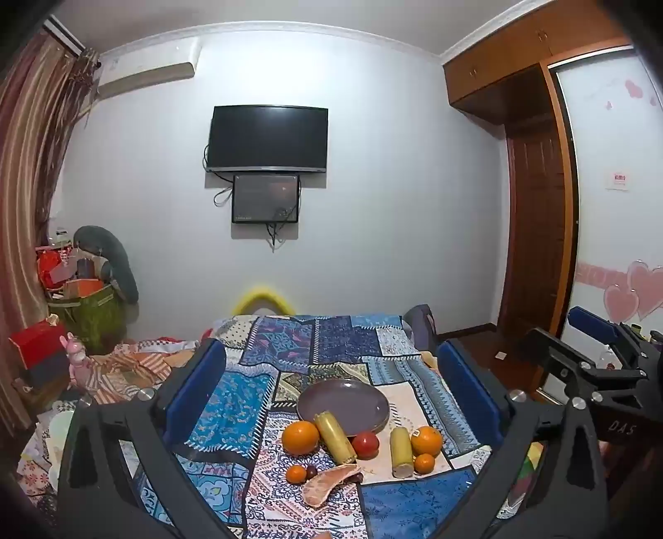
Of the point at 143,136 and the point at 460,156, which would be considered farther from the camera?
the point at 460,156

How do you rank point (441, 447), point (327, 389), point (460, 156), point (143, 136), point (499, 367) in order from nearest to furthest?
point (441, 447) < point (327, 389) < point (143, 136) < point (499, 367) < point (460, 156)

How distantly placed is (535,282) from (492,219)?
0.691 m

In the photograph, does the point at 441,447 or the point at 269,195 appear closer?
the point at 441,447

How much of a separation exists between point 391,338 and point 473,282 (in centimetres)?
157.9

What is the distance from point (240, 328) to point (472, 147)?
219.1cm

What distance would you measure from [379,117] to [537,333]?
5.986 feet

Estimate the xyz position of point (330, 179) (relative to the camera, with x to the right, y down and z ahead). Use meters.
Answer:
(-0.008, -0.554, 1.549)

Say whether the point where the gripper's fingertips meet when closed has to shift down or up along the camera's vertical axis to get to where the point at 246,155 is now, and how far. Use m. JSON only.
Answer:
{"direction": "up", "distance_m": 0.689}

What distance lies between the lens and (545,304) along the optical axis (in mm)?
1496

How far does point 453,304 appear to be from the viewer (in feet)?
6.443

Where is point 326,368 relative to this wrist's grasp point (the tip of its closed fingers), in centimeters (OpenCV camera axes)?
(-1.6, 24.2, 52.7)

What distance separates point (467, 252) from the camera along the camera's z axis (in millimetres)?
1913

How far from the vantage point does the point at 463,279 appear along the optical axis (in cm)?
194.8

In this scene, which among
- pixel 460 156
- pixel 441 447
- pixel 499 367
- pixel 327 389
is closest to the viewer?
pixel 441 447

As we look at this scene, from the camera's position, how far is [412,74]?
1.546 m

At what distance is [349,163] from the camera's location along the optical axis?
156.0 cm

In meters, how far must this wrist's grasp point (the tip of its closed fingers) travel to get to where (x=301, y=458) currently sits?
0.367

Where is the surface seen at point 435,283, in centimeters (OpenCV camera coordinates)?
(80.3, 12.5, 187.2)

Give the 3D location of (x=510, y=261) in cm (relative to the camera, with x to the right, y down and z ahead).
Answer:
(162.3, -5.0, 190.7)

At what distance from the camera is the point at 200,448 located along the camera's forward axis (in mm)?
324

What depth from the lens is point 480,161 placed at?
1.823 metres

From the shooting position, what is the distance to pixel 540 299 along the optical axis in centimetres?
155.4

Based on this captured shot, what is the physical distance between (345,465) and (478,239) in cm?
210.5

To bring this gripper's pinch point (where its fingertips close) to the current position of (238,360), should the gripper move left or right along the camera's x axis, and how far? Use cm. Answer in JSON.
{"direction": "left", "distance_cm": 25.4}

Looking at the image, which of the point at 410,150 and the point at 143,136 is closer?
the point at 143,136

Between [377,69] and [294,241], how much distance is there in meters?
1.451
